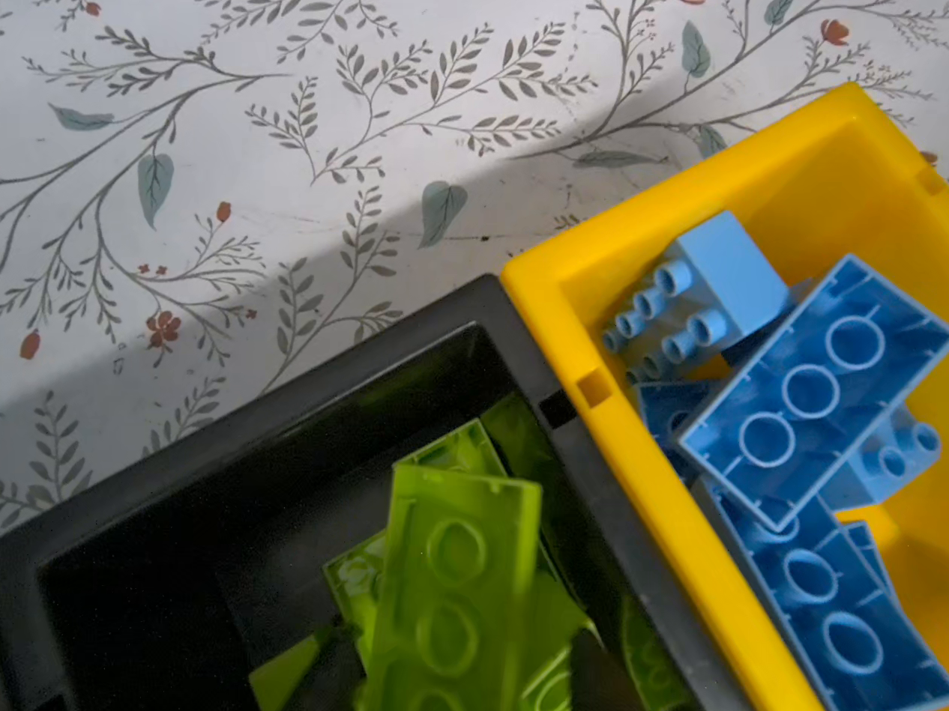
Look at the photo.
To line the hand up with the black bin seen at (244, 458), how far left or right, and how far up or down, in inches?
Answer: Left 1.8 inches, up 0.9 inches.
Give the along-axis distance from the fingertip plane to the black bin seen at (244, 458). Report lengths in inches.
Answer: 1.0 inches.
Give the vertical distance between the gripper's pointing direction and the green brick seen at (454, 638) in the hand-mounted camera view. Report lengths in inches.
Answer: Up 0.3 inches.
